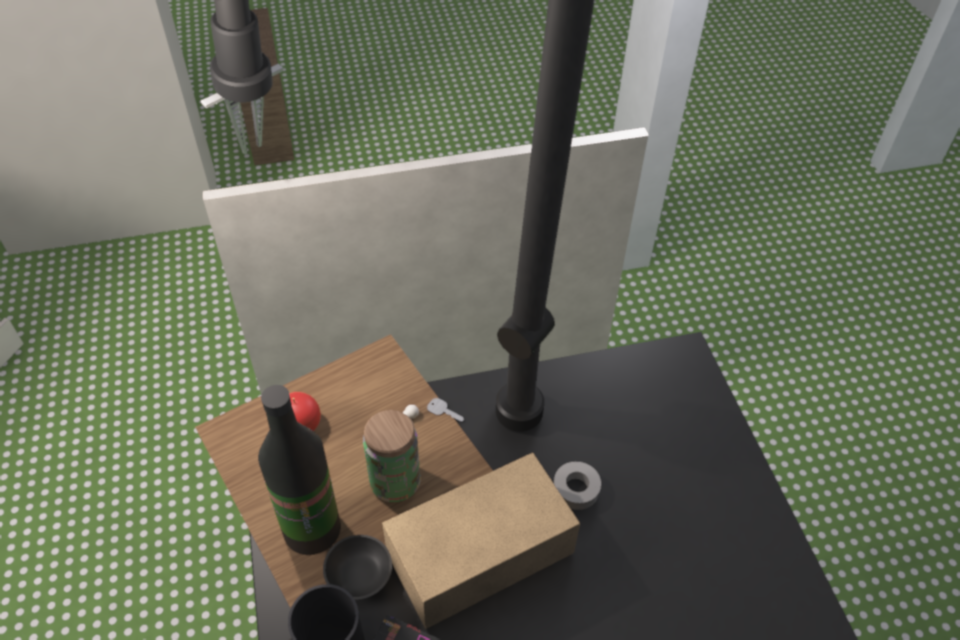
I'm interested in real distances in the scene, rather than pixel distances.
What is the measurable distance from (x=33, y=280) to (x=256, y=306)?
1.24 m

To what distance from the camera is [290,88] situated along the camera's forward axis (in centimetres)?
309.7

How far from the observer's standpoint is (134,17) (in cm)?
213.3

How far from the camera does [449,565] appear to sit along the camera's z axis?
107.3 cm

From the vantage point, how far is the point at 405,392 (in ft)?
4.38

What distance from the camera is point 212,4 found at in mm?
3430

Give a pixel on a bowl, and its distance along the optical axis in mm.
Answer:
[358, 565], 1154 mm

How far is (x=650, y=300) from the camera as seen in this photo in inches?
98.22

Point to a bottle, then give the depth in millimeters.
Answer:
(297, 477), 1024 millimeters

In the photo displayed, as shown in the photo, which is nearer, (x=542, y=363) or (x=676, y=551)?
(x=676, y=551)

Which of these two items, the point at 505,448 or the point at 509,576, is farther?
the point at 505,448

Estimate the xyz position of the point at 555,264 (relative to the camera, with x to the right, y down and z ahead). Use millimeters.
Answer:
(143, -105, 1718)

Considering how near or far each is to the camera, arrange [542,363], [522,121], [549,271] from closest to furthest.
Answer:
[549,271] < [542,363] < [522,121]

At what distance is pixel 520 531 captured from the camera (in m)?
1.10

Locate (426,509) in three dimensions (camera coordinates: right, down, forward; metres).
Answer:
(-0.066, 0.235, 1.120)

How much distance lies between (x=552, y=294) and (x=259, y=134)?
0.72 m

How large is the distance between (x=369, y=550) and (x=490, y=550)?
0.567ft

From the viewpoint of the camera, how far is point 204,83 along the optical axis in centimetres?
310.9

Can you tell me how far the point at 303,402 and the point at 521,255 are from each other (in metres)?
0.40
